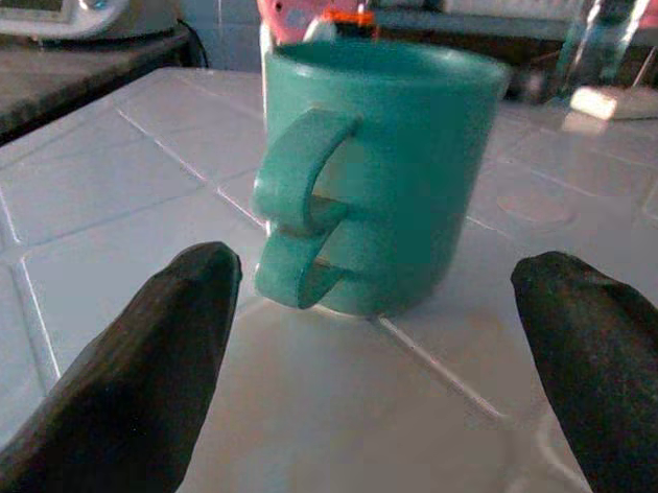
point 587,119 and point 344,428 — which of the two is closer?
point 344,428

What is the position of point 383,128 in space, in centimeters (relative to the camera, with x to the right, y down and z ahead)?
(1.5, -3.3, 11.7)

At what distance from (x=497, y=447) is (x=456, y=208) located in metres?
0.075

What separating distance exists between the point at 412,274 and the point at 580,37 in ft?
1.685

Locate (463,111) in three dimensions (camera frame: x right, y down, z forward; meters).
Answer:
(0.038, -0.039, 0.119)

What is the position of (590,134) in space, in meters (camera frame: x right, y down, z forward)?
(0.257, -0.110, 0.411)

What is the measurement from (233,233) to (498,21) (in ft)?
1.644

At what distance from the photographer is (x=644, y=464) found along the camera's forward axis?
6.0cm

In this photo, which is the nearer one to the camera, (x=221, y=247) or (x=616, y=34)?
(x=221, y=247)

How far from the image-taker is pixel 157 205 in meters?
0.235

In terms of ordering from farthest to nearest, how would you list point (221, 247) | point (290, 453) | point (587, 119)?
point (587, 119)
point (290, 453)
point (221, 247)

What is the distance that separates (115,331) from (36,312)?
0.123m

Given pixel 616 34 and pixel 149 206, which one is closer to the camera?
pixel 149 206

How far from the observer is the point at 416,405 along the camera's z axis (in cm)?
13.3

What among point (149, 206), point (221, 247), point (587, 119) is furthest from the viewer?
point (587, 119)

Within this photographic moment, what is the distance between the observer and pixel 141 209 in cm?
23.1

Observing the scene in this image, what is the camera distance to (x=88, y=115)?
1.221 feet

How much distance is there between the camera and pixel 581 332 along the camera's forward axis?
0.244 feet

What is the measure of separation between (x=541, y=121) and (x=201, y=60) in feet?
2.170

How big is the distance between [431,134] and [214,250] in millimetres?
69

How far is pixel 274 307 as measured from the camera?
0.167 m

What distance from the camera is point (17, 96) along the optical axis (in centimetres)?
39.7

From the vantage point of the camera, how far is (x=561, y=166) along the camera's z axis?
0.328 m
